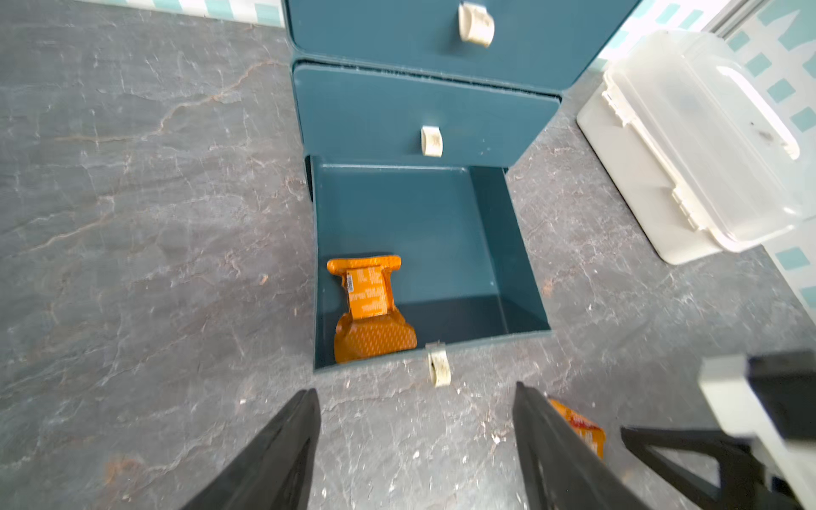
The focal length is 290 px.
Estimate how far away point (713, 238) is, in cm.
31.9
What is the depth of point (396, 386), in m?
0.245
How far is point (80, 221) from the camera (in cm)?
23.5
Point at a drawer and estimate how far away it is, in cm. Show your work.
Position in the image: (551, 36)
Endpoints: (295, 46), (602, 46)
Apparent size = 602 − 295 = 307 px
True size ≈ 18.5 cm
Depth = focal length × true size ÷ apparent size = 290 × 18.5 ÷ 307 = 17.5 cm
